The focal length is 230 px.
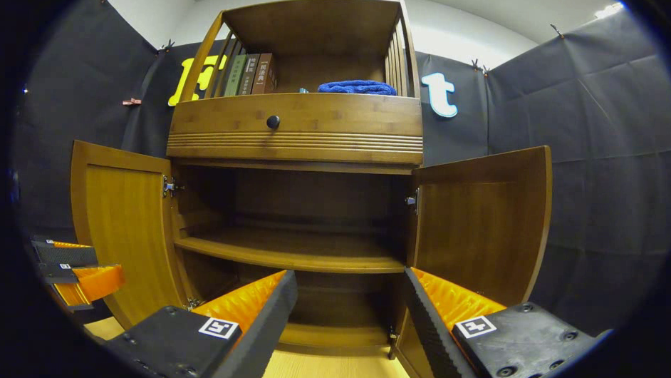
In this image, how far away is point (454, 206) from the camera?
0.929 feet

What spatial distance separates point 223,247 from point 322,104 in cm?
41.0

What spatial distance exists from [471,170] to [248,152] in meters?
0.350

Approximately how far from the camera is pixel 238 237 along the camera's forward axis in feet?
1.857

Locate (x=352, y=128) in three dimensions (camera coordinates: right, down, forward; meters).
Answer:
(0.030, -0.119, 0.384)

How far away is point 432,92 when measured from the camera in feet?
3.120

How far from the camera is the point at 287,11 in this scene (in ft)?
1.481

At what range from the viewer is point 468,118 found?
983 mm

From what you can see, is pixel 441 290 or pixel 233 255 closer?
pixel 441 290

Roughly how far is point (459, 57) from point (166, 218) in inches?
67.44

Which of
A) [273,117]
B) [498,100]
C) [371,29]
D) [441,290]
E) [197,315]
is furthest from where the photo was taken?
[498,100]

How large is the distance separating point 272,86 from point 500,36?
221.4 centimetres

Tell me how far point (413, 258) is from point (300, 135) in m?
0.333

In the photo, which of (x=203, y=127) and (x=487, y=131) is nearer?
(x=203, y=127)

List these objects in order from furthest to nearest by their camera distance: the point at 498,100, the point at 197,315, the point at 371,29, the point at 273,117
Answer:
the point at 498,100
the point at 371,29
the point at 273,117
the point at 197,315

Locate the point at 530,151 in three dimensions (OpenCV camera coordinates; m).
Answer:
(0.167, -0.032, 0.140)

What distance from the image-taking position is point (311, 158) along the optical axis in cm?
38.4

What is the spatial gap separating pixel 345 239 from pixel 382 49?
0.755 meters

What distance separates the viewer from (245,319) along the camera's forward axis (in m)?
0.091

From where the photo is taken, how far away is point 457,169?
0.891ft

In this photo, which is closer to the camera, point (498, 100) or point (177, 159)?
point (177, 159)

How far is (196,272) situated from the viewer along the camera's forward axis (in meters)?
0.473

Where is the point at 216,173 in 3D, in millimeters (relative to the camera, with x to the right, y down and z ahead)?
(-344, -43, 591)
